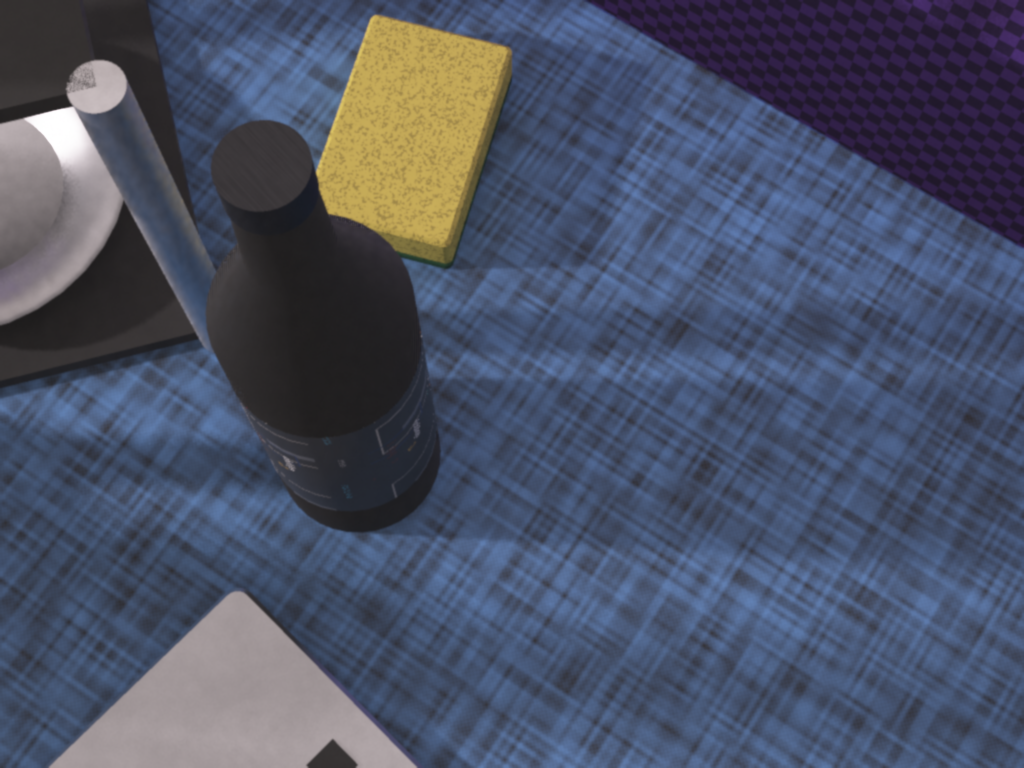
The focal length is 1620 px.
the bottle seen at (320, 338) vs the spot at (419, 294), which is further away spot at (419, 294)
For the log: distance between the spot at (702, 325) and the spot at (398, 498)? I need it in inches. Digits only. 6.9
Quick one: depth of the spot at (702, 325)? I need it in inches. Digits only. 30.8
Is the sponge seen at (415, 135) less than 17 in from the camera? No
Estimate depth: the spot at (310, 719). I need it in inches. Digits only. 28.0
Camera-to-spot at (215, 737) range? I need it in inches. Digits only. 28.0
Is the spot at (398, 498) more than 40 in from where the picture was taken? No
